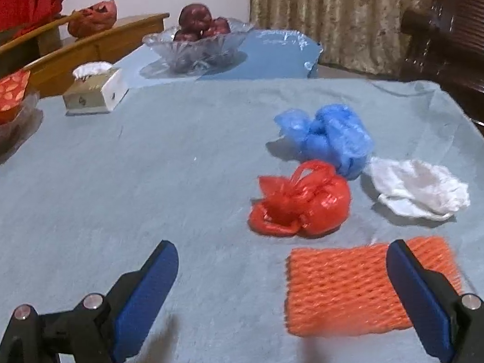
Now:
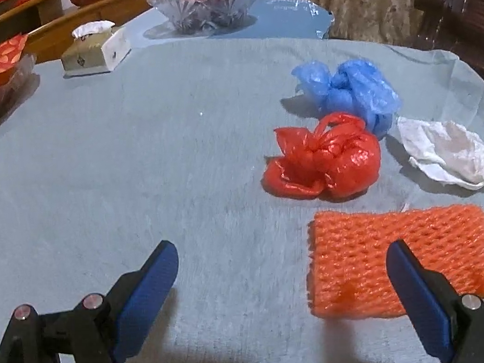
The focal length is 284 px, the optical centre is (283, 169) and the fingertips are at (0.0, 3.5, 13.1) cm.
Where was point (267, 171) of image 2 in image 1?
[252, 213]
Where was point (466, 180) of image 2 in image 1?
[433, 212]
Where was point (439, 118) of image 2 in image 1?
[411, 154]
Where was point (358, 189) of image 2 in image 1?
[329, 228]
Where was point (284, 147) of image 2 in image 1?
[265, 192]
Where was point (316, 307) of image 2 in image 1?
[291, 327]
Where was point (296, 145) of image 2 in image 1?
[275, 191]
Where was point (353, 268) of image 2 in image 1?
[322, 295]
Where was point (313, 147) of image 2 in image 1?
[289, 193]
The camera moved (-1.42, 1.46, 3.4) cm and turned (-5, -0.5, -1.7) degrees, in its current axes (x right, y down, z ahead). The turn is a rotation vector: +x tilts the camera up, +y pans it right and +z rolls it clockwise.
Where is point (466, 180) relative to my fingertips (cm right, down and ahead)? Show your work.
Match in image 1: (433, 212)
Lens distortion: too large to triangulate
Depth by eye ≈ 20.7 cm
Right of the camera ≈ 15.7 cm
Down from the camera ≈ 0.9 cm
From the fingertips = (right, down, depth) - fingertips = (15.7, 0.9, 20.7) - (0.0, 3.5, 13.1) = (15.7, -2.6, 7.6) cm
Is that point where the fingertips would close? no
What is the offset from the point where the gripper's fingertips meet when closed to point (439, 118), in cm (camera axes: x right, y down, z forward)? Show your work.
Match in image 1: (411, 154)
Lens distortion: too large to triangulate
Depth by eye ≈ 29.3 cm
Right of the camera ≈ 18.3 cm
Down from the camera ≈ -6.0 cm
From the fingertips = (right, down, depth) - fingertips = (18.3, -6.0, 29.3) - (0.0, 3.5, 13.1) = (18.3, -9.5, 16.2) cm
Is that point where the fingertips would close? no
